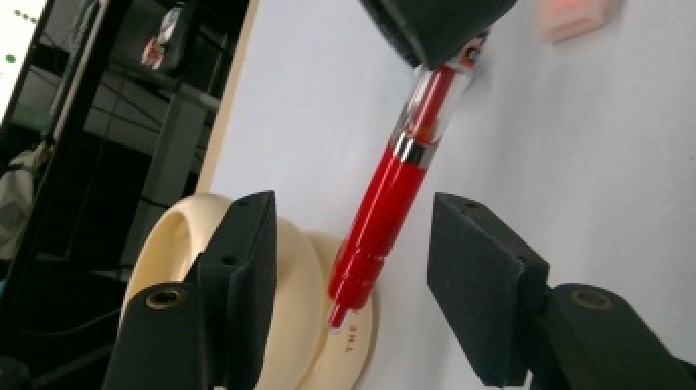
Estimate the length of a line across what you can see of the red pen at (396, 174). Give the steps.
Real size: about 1.1 cm
Opposite edges: (378, 166), (419, 185)
Size in the image = sqrt((419 - 378)^2 + (185 - 166)^2) = 45 px
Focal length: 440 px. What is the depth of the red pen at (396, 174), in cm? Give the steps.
Distance = focal length * real size / size in the image = 440 * 1.1 / 45 = 10.8 cm
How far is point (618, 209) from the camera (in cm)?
15.1
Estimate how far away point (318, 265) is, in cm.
20.6
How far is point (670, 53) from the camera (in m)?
0.153
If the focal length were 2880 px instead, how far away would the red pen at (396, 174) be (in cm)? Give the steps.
Distance = focal length * real size / size in the image = 2880 * 1.1 / 45 = 70.4 cm
